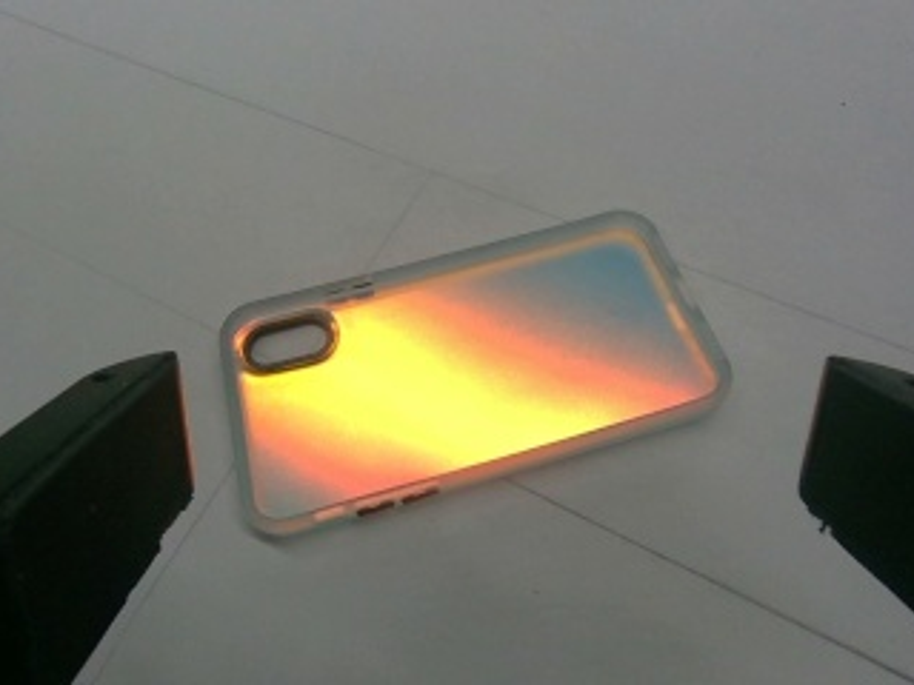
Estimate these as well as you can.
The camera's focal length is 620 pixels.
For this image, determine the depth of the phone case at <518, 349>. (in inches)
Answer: That's 7.9in.
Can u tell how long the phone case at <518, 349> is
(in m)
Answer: Around 0.154m, longest side.
